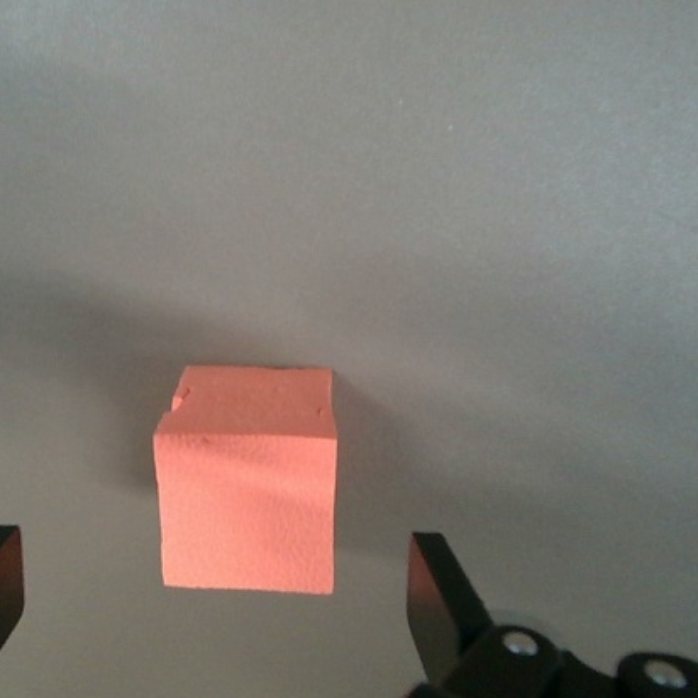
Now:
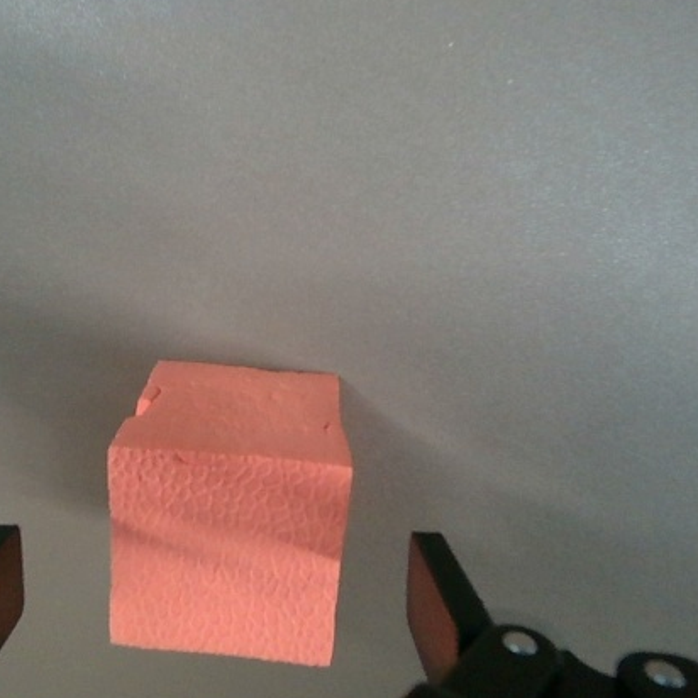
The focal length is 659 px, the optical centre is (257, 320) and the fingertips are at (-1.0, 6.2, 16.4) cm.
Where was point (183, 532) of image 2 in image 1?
[213, 496]
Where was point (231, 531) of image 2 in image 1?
[249, 493]
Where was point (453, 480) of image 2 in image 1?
[434, 449]
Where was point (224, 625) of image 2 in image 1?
[249, 566]
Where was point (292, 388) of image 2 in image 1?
[293, 382]
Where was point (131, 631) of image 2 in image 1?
[178, 574]
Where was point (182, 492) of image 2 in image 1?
[210, 465]
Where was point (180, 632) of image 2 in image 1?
[216, 573]
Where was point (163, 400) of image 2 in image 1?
[192, 397]
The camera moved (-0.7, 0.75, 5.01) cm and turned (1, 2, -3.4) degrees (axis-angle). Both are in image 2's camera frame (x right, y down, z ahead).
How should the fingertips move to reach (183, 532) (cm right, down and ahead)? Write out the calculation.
Same point in image 1: (213, 496)
Lens distortion: small
Corrected for the turn = (213, 496) rotated by (-1, -2, 3.4) degrees = (179, 505)
Parallax in y = 505 - 532 = -27 px
Pixels from centre = 505 - 320 = 185 px
Depth = (focal length · move down - pixels from centre · move ahead) / parallax = (659 · 0.75 - 185 · 5.01) / (-27) = (494.25 - 926.85) / (-27) = -432.6 / (-27) = 16.0 cm
Right of the camera = (x - centre x) · depth / focal length = (183 - 257) · 16.0 / 659 = -1.8 cm
Down from the camera = (y - centre y) · depth / focal length = (532 - 320) · 16.0 / 659 = 5.1 cm
Offset = (right, down, depth) - fingertips = (-1.8, 5.1, 16.0) - (-1.0, 6.2, 16.4) = (-0.8, -1.1, -0.4) cm
Between the fingers? maybe
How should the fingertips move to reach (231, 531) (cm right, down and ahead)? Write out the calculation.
Same point in image 1: (249, 493)
Lens distortion: small
Corrected for the turn = (249, 493) rotated by (-1, -2, 3.4) degrees = (215, 504)
Parallax in y = 504 - 531 = -27 px
Pixels from centre = 504 - 320 = 184 px
Depth = (focal length · move down - pixels from centre · move ahead) / parallax = (659 · 0.75 - 184 · 5.01) / (-27) = (494.25 - 921.84) / (-27) = -427.59 / (-27) = 15.8 cm
Right of the camera = (x - centre x) · depth / focal length = (231 - 257) · 15.8 / 659 = -0.6 cm
Down from the camera = (y - centre y) · depth / focal length = (531 - 320) · 15.8 / 659 = 5.1 cm
Offset = (right, down, depth) - fingertips = (-0.6, 5.1, 15.8) - (-1.0, 6.2, 16.4) = (0.4, -1.1, -0.6) cm
Between the fingers? maybe
